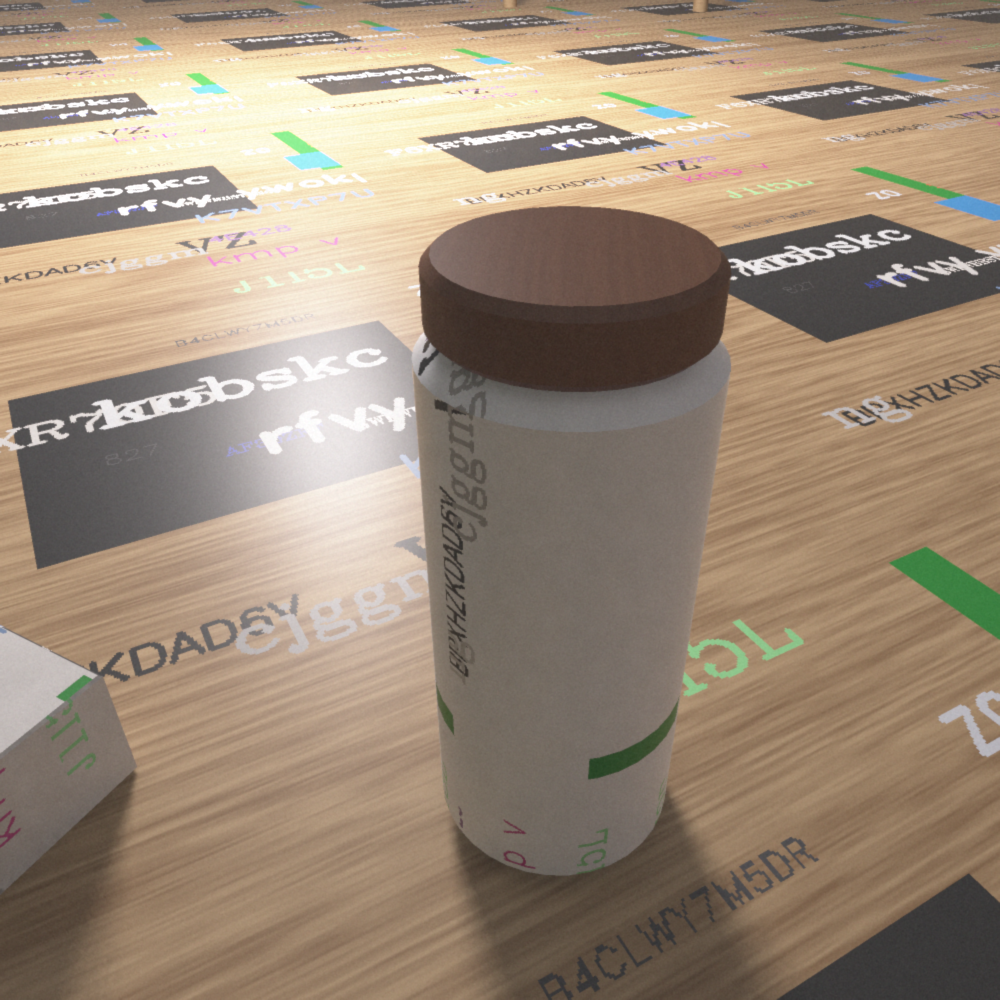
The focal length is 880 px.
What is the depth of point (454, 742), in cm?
20.9
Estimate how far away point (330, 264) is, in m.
0.586
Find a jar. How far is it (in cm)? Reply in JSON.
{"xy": [565, 515], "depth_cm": 15.5}
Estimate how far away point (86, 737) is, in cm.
23.2
